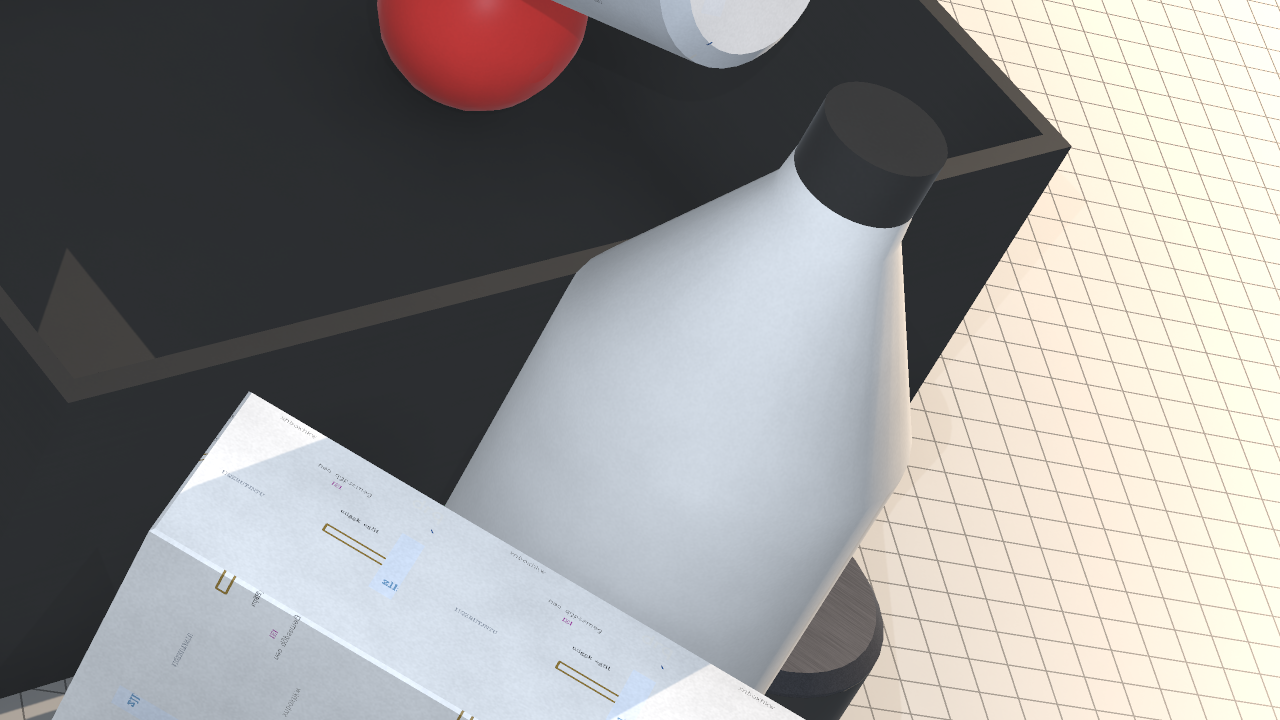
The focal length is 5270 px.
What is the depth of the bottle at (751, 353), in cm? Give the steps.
Physical size ≈ 13.3 cm
Edge pixels: (605, 601), (903, 97)
Size in pixels = √((903 − 605)² + (601 − 97)²) = 586 px
Depth = focal length × physical size / size in pixels = 5270 × 13.3 / 586 = 119.6 cm
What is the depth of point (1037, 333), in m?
1.676
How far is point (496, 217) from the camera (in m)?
1.597
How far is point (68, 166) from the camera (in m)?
1.530
